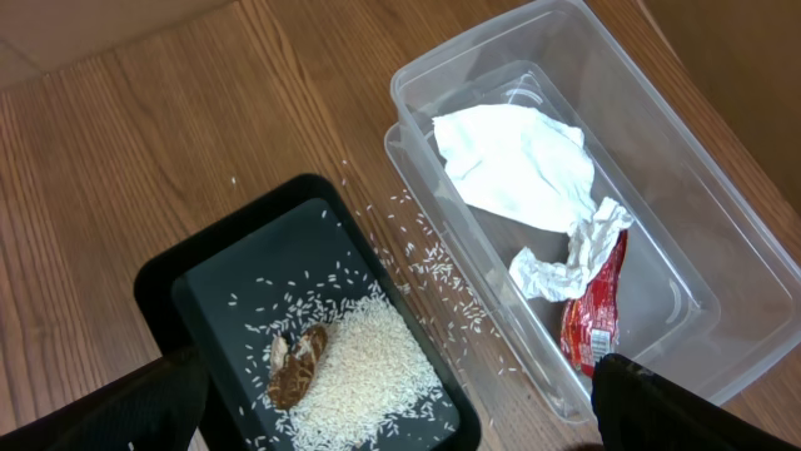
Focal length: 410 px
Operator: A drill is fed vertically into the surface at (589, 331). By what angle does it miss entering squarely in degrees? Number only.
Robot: 14
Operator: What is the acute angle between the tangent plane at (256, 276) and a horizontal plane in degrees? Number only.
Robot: 0
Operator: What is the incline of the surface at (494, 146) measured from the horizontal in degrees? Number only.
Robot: 3
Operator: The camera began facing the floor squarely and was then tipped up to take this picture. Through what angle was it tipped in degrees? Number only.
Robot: 15
